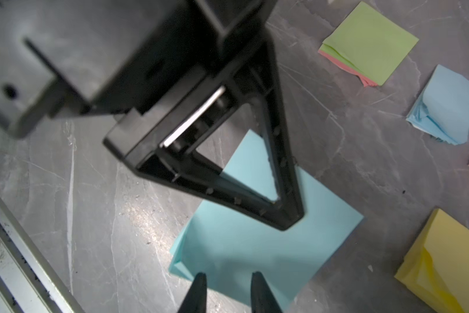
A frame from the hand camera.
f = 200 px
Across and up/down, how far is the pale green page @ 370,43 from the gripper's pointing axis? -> right: 16 centimeters, up: 11 centimeters
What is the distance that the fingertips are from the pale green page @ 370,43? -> approx. 27 centimeters
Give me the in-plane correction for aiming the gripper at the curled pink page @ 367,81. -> right: 15 centimeters, up: 7 centimeters
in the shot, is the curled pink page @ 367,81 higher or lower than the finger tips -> higher
